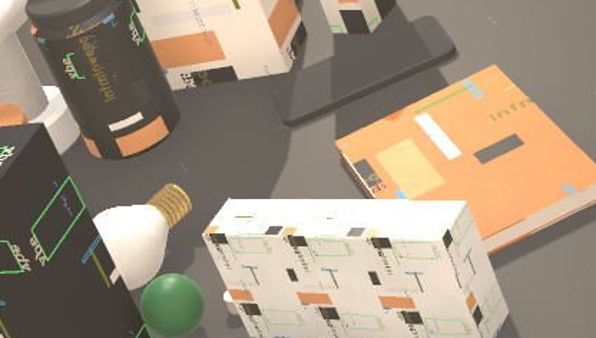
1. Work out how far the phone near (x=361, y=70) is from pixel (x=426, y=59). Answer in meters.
0.05
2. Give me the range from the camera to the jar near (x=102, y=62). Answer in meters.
1.36
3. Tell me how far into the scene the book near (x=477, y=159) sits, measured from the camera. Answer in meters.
1.21
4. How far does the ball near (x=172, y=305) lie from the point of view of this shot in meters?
1.16
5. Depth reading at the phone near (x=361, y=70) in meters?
1.38
